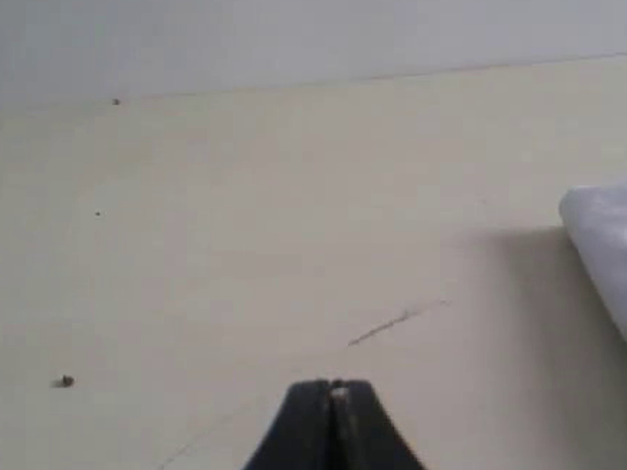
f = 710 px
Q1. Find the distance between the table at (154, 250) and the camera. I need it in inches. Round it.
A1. It's roughly 19 in from the lens.

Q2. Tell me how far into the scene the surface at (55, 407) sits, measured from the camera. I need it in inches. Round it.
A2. I'd estimate 15 in.

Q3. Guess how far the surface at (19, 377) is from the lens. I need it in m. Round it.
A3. Approximately 0.39 m.

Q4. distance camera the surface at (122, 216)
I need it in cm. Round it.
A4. The camera is 52 cm from the surface at (122, 216).

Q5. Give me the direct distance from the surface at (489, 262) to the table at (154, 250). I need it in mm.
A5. Best guess: 219 mm.

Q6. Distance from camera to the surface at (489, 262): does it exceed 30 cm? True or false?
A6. True.

